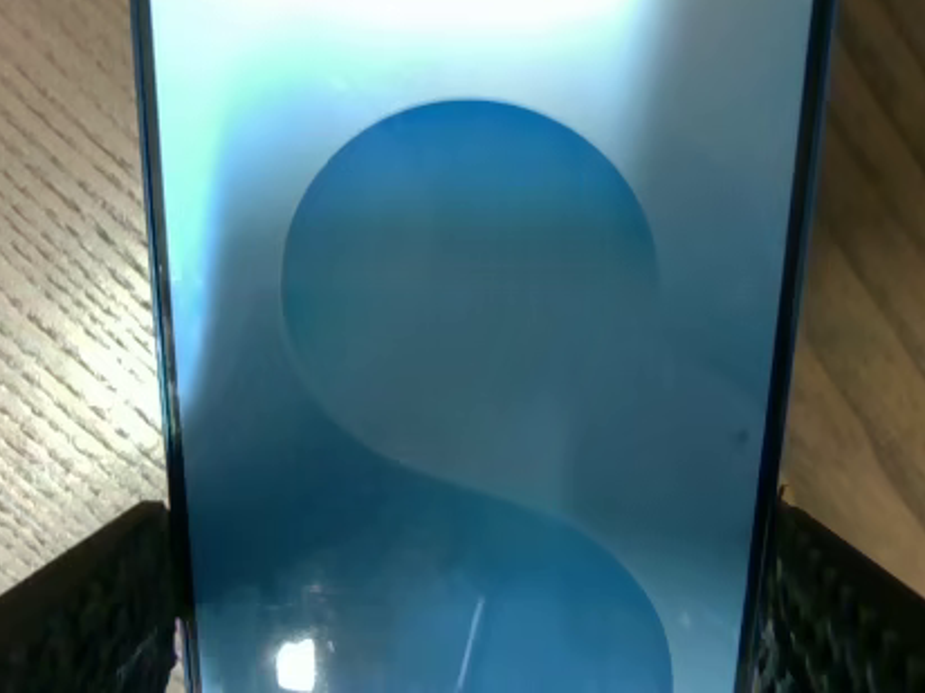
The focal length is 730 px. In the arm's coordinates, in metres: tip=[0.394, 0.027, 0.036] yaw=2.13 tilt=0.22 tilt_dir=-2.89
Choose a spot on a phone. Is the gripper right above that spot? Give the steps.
Phone: pixel (483, 77)
Spot straight below the gripper: (469, 547)
Gap right in the picture: about 0.002 m
Gap up in the picture: about 0.059 m
Picture right, in the arm's axes = (cos(yaw), sin(yaw)) = (cos(2.13), sin(2.13)) = (-0.531, 0.848)
Picture up, in the arm's axes = (-sin(yaw), cos(yaw)) = (-0.848, -0.531)
Move = gap right * picture right + gap up * picture up = 0.002 * (-0.531, 0.848) + 0.059 * (-0.848, -0.531) = (-0.051, -0.030) m
New position = tip + move = (0.394, 0.027) + (-0.051, -0.030) = (0.343, -0.003) m
Length of the move = sqrt((-0.051)^2 + (-0.030)^2) = 0.059 m
Lined up (within 0.02 m)? 0.059 >= 0.02, so no
